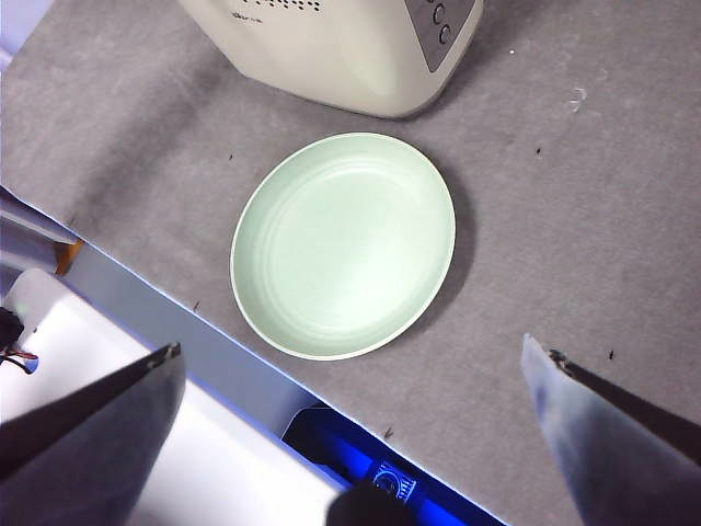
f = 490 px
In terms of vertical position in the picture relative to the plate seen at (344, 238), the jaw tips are further down.
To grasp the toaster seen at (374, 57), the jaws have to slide right.
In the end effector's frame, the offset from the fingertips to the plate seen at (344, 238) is 1.2 cm to the left, 6.3 cm down and 28.9 cm forward.
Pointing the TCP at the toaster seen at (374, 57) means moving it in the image up.
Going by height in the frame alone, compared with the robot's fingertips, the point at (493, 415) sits lower.
